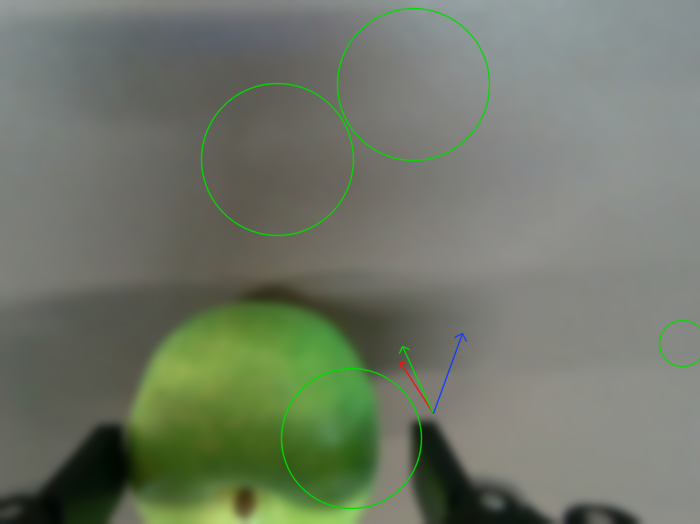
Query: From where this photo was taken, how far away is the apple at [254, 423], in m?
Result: approx. 0.13 m
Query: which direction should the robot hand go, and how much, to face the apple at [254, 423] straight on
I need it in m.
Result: left by 0.00 m, up by 0.02 m
